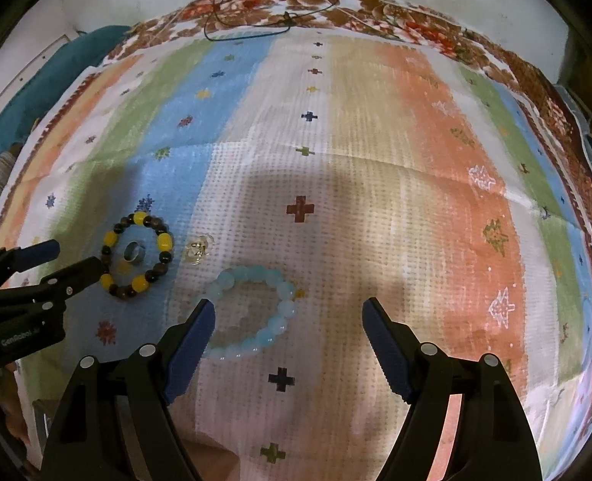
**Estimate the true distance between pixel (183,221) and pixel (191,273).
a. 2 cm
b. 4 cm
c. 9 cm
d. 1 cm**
b

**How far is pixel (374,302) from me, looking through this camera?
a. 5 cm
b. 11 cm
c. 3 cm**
b

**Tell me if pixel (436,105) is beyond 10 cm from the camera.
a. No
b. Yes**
b

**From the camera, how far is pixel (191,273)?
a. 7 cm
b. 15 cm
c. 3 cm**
b

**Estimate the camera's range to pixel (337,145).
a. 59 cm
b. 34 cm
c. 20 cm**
c

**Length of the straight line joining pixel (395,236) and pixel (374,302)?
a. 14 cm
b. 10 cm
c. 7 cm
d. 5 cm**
c

